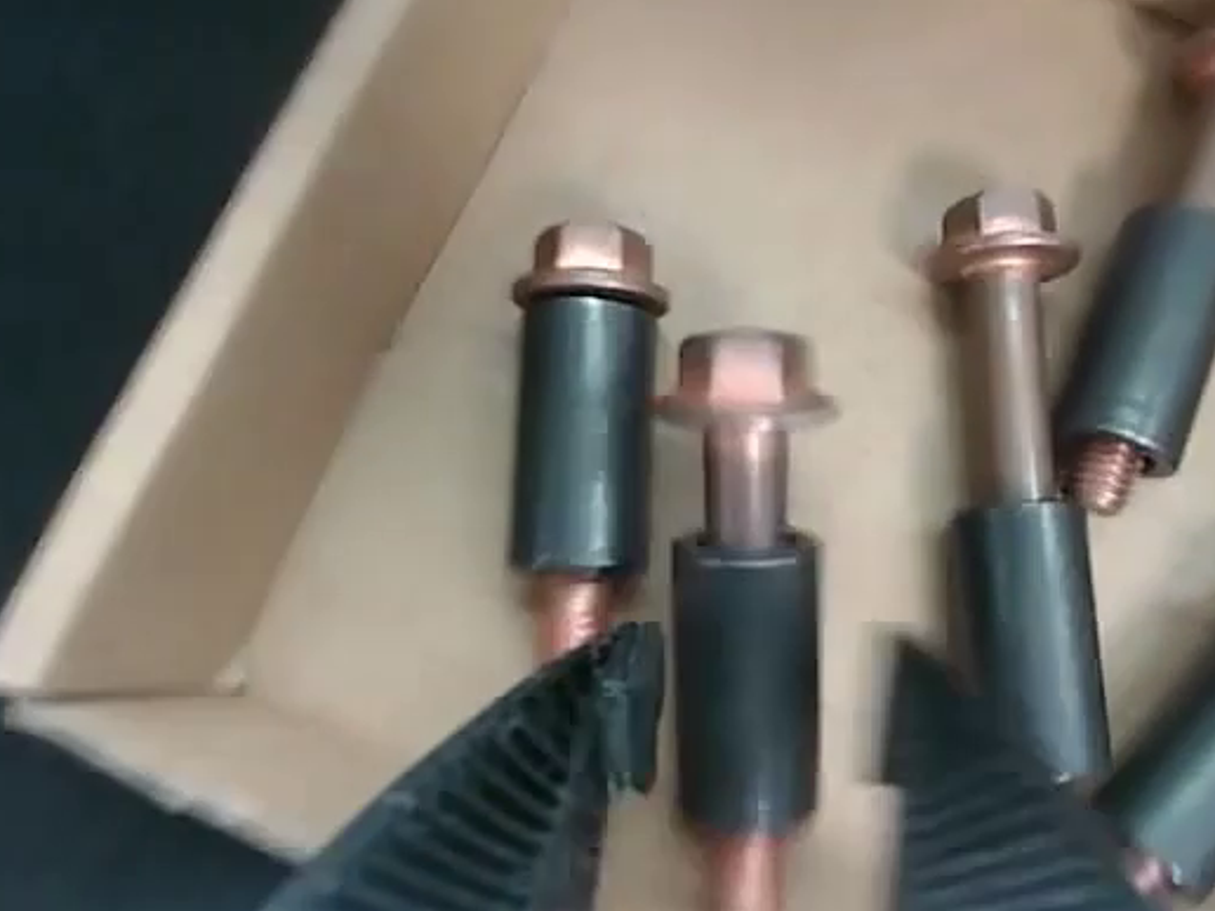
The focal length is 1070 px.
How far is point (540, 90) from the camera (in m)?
0.15
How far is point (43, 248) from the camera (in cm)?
14.5
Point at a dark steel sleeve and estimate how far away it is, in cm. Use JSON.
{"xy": [1162, 302], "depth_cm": 13.6}
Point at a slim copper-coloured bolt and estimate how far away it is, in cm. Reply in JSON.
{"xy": [999, 243], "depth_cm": 13.7}
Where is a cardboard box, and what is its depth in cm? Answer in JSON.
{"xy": [262, 603], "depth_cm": 14.1}
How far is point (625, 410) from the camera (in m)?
0.14
